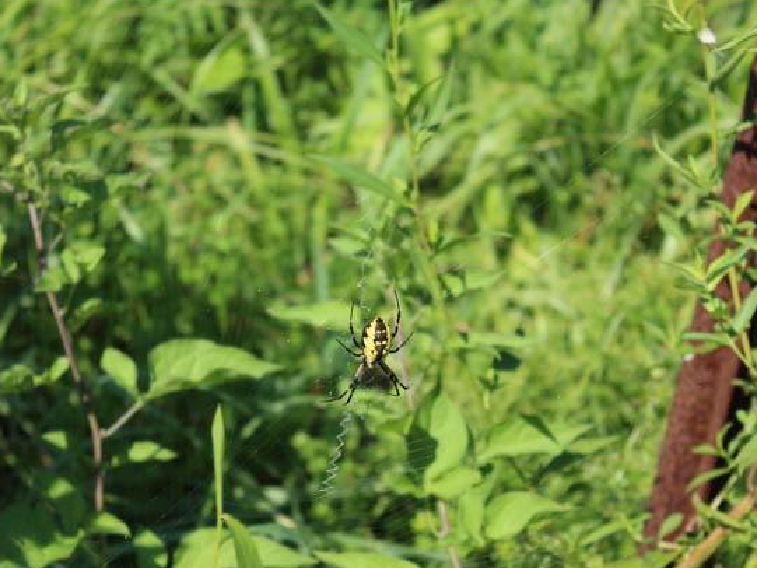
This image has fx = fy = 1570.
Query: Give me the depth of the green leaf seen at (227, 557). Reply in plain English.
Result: 83.2 centimetres from the camera.
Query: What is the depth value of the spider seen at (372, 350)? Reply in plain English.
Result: The depth is 84.0 centimetres.
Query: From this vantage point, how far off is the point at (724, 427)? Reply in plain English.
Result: 86.3 centimetres, roughly.
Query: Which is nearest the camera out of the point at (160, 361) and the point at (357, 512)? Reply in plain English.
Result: Looks like the point at (160, 361).
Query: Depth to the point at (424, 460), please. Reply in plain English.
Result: Close to 83.1 centimetres.
